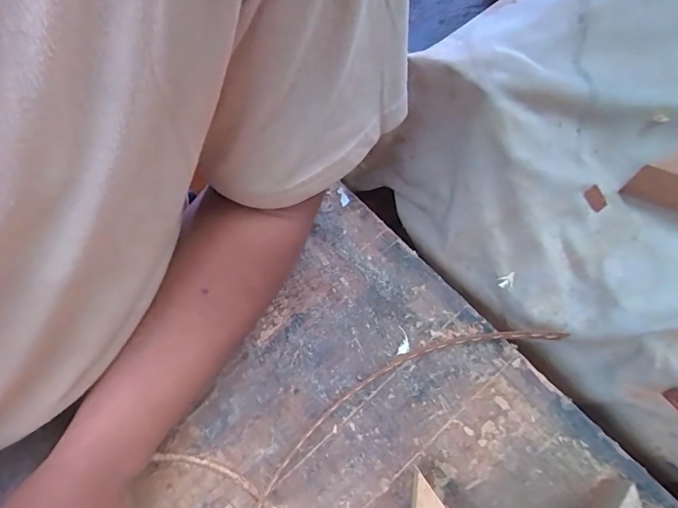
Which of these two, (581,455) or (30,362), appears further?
(581,455)

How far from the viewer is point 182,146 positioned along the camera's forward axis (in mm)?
180

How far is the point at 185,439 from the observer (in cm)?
33.2

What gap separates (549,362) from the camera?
15.97 inches

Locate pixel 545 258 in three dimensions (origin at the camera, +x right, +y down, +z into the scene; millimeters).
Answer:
(166, 4, 344)

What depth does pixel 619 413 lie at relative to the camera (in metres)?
0.363

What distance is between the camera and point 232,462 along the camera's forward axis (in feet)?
1.059

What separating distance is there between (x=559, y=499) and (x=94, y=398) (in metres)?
0.319

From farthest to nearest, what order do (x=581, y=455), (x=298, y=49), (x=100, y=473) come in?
(x=581, y=455)
(x=100, y=473)
(x=298, y=49)

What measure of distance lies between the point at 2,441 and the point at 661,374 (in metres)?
0.454

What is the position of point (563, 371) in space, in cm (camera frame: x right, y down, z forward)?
(20.7, 10.8, 39.5)

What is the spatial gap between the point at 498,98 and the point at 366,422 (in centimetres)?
26.0

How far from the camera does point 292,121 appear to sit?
0.696 feet

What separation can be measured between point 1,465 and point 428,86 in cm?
45.2

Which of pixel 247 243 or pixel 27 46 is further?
pixel 247 243

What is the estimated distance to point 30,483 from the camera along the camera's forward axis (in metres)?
0.264

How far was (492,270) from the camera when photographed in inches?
14.50

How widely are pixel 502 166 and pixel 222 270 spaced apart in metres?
0.224

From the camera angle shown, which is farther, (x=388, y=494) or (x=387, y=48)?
(x=388, y=494)

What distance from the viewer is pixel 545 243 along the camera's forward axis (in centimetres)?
34.1

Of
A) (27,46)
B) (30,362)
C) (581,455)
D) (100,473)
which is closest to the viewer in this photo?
(27,46)

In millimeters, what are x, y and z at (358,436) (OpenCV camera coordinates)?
(15, 136, 320)

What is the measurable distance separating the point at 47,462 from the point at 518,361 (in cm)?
33.2
